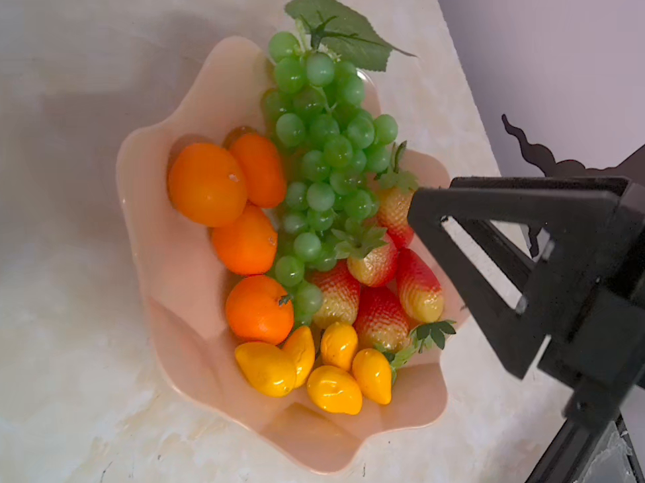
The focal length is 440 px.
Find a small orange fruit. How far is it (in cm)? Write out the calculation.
Location: (205, 175)
Endpoints: (181, 212), (235, 158)
Apparent size = √((235 − 181)² + (212 − 158)²) = 76 px
True size ≈ 3.9 cm
Depth = focal length × true size ÷ apparent size = 440 × 3.9 ÷ 76 = 22.6 cm
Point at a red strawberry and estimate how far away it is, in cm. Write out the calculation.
Location: (381, 326)
Endpoints: (358, 315), (409, 324)
Apparent size = √((409 − 358)² + (324 − 315)²) = 52 px
True size ≈ 3.8 cm
Depth = focal length × true size ÷ apparent size = 440 × 3.8 ÷ 52 = 32.2 cm
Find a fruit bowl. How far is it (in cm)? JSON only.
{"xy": [187, 282], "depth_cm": 24.9}
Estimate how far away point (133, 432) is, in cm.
24.5
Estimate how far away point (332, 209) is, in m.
0.308
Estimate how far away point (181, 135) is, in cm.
24.0
